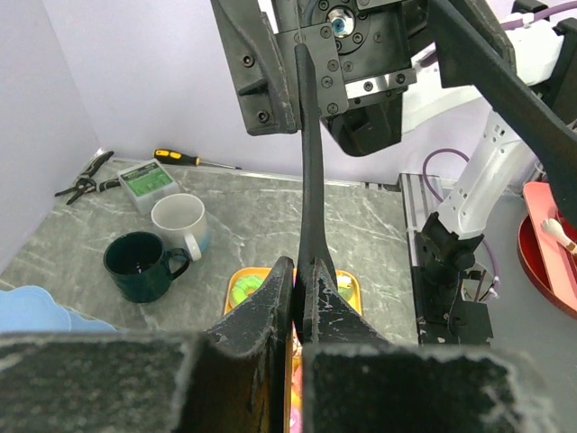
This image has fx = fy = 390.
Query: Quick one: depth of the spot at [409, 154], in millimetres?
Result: 861mm
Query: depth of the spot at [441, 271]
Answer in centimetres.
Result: 65cm
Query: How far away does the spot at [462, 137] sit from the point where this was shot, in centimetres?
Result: 81cm
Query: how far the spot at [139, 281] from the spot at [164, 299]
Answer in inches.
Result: 3in
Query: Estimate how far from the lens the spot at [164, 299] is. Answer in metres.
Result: 0.66m
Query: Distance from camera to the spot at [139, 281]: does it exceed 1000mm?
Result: No
